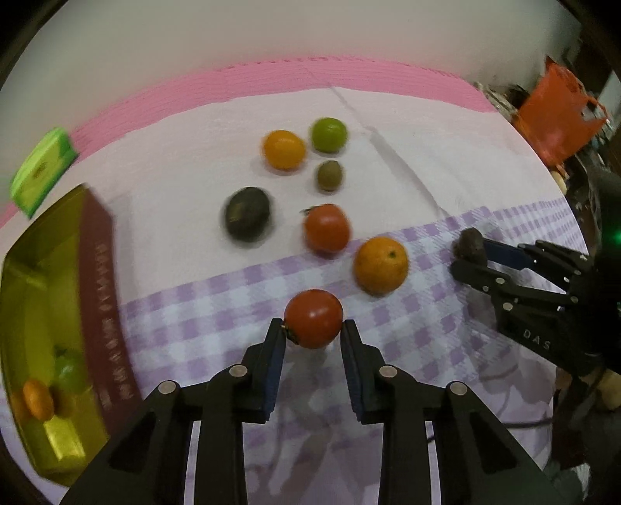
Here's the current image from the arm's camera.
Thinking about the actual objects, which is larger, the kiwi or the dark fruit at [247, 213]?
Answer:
The dark fruit.
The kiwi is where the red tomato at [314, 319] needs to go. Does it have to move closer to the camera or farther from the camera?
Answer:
Farther.
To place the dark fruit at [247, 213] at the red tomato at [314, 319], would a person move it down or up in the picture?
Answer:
Down.
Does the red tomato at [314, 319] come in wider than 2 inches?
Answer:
No.
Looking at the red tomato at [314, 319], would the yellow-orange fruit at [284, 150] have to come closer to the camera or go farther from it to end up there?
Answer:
Closer.
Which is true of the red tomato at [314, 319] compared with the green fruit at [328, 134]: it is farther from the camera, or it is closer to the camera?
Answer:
Closer.
